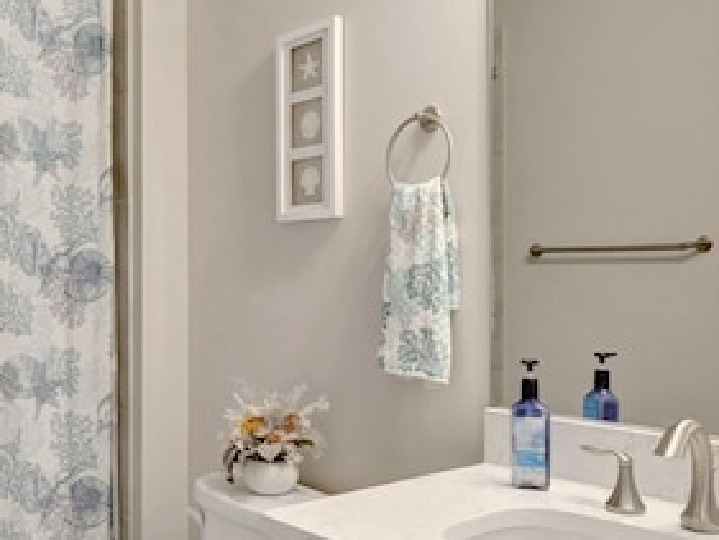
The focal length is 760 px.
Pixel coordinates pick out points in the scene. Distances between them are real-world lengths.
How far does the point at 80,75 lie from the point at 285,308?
87cm

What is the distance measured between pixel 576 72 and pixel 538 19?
121mm

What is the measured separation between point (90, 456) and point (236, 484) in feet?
1.81

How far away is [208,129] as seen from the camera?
2058 mm

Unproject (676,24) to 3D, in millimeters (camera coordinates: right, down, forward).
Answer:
(463, -370, 1291)

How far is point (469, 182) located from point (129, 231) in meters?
1.01

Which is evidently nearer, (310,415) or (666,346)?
(666,346)

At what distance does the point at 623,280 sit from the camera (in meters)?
1.34

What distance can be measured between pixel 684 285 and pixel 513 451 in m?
0.36

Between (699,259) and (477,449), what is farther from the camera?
(477,449)

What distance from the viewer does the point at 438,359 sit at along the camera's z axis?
1463mm

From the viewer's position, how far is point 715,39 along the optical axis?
125 centimetres

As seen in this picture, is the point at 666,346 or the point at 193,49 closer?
the point at 666,346

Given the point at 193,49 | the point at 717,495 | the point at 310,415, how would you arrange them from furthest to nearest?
the point at 193,49 → the point at 310,415 → the point at 717,495

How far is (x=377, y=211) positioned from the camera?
1.64 m

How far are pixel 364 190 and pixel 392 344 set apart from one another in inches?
13.9

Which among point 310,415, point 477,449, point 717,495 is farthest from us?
point 310,415

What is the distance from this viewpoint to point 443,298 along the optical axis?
1.47 metres

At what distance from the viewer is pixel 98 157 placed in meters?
2.02

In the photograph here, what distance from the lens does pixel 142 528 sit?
2.01 meters

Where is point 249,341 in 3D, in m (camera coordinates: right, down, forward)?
(-0.29, 0.18, 1.92)

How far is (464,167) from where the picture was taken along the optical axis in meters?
1.51

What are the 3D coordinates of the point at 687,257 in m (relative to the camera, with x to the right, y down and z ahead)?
(0.48, -0.02, 1.28)
